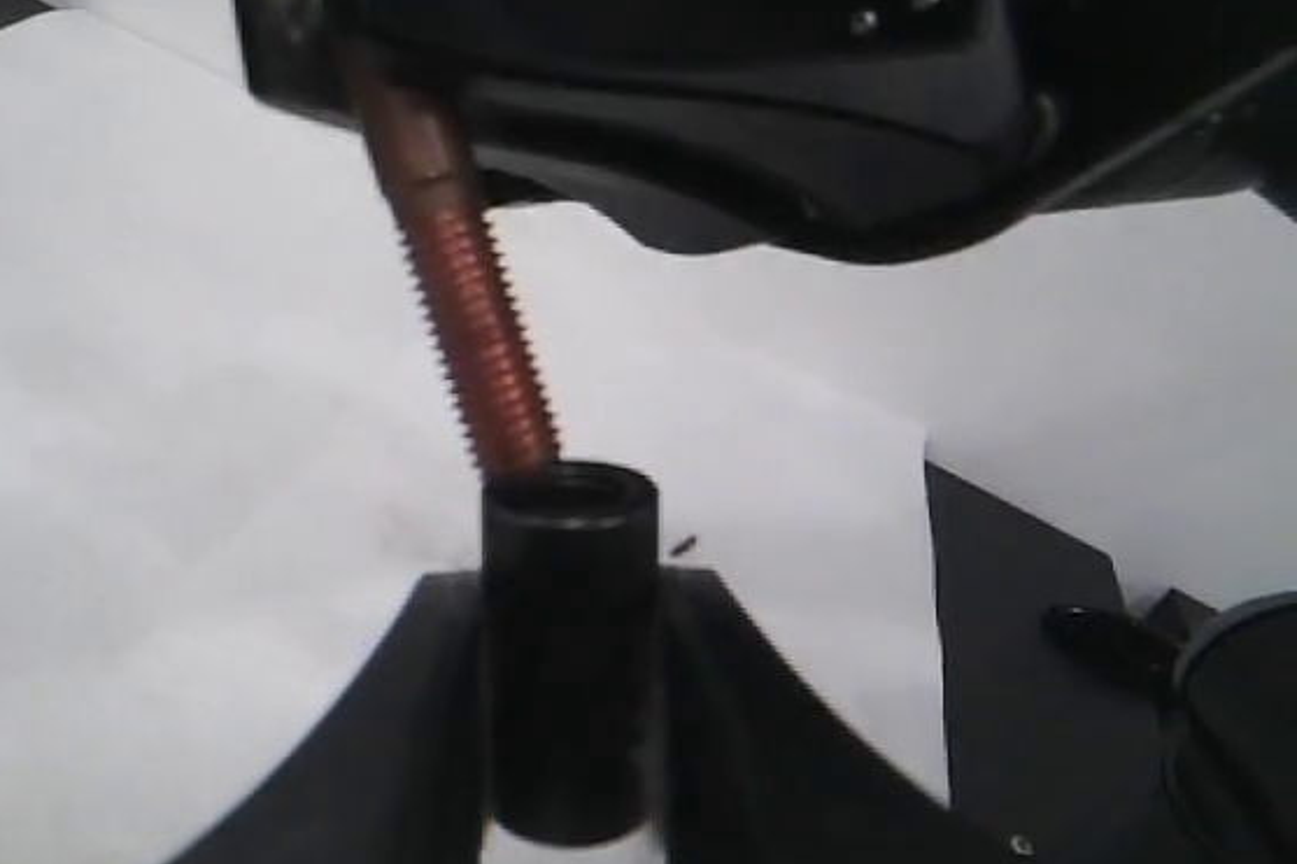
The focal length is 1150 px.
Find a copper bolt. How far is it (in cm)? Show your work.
Location: (471, 303)
Opposite edges: (390, 77), (532, 471)
Apparent size = √((532 − 390)² + (471 − 77)²) = 419 px
True size ≈ 4.1 cm
Distance from the camera = focal length × true size ÷ apparent size = 1150 × 4.1 ÷ 419 = 11.3 cm
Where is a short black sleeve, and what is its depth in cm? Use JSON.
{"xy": [573, 667], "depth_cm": 10.4}
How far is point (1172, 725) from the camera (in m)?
0.358
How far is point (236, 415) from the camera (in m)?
0.480
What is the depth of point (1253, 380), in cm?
59.2
